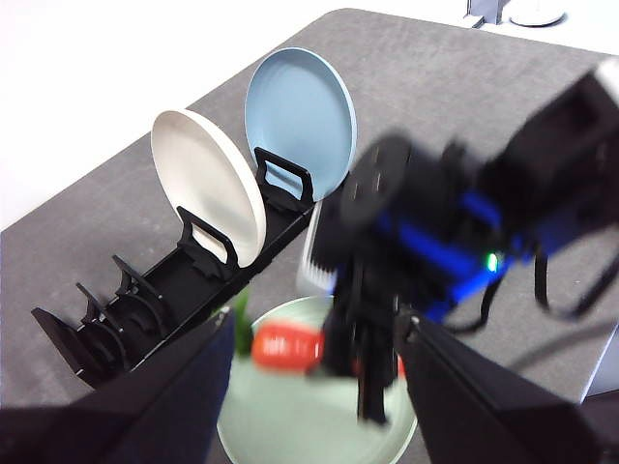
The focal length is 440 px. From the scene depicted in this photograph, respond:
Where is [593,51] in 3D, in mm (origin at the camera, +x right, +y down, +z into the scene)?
(487, -319, 774)

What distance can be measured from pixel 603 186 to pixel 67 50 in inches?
29.88

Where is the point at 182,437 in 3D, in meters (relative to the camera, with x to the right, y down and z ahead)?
(-0.028, 0.043, 0.093)

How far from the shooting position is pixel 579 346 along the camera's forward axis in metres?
0.440

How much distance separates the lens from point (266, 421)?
0.439 m

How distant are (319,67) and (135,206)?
36.9 centimetres

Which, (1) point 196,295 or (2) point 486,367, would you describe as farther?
(1) point 196,295

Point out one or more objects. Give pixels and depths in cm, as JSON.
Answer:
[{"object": "white plate", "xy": [208, 185], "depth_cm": 55.3}]

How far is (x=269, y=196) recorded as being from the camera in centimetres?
64.4

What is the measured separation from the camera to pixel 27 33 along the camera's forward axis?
63.8cm

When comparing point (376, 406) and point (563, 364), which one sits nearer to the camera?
point (376, 406)

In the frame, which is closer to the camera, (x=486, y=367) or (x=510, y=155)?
(x=486, y=367)

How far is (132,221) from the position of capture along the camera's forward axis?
2.251 ft

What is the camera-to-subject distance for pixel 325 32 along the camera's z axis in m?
1.012

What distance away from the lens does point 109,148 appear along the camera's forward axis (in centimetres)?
82.1

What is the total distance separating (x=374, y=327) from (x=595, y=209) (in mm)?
131

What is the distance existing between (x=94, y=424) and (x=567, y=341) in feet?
1.583

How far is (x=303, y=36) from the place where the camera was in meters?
1.020
